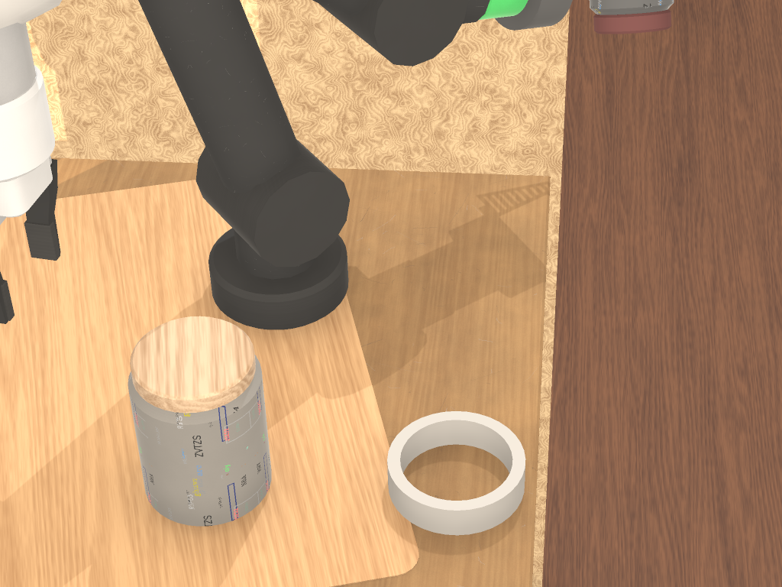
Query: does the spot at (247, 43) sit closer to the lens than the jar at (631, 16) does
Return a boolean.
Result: True
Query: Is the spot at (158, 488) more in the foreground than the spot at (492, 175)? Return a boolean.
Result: True
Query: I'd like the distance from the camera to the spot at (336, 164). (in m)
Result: 1.64 m.
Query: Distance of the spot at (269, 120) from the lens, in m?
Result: 1.23 m.
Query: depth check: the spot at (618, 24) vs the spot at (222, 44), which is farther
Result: The spot at (618, 24).
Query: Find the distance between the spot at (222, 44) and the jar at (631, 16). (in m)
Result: 0.37 m.
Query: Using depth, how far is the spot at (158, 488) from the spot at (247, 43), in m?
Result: 0.30 m.
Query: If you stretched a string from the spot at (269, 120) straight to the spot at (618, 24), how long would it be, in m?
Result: 0.31 m.
